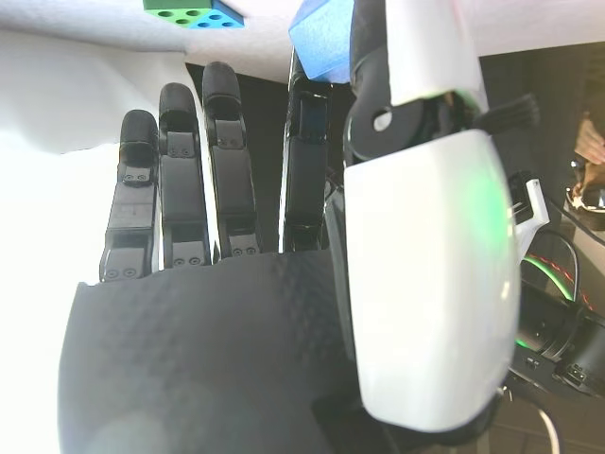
Q1. Depth to the spot at pixel (154, 52), please. Measure in cm. Just the number.
A1. 42

Q2. The spot at pixel (90, 139) is how far from the camera (cm)? Just the number.
A2. 33

Q3. how far away is the spot at pixel (86, 164) from the camera in this shot
Measure in cm. Just the number.
A3. 33

